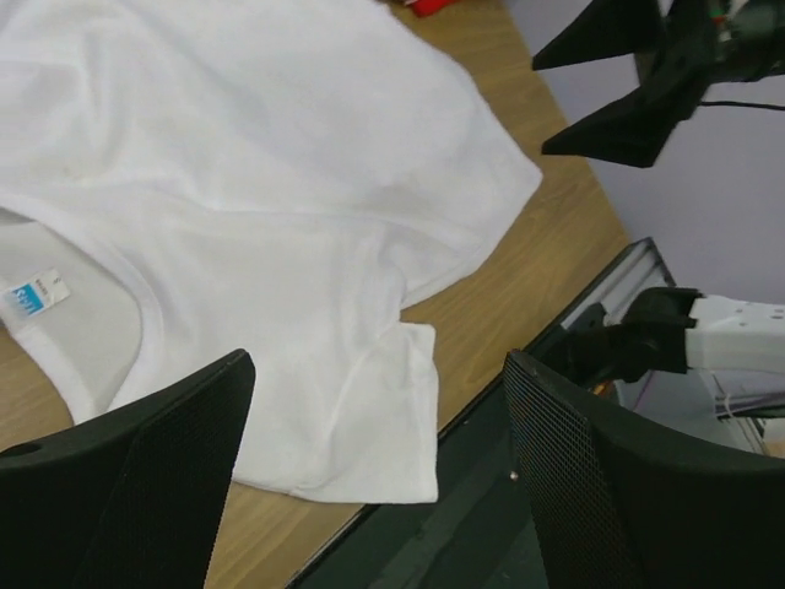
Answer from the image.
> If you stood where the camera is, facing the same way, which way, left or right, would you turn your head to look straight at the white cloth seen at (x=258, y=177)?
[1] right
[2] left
2
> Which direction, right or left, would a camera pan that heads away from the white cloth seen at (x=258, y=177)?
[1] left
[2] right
2
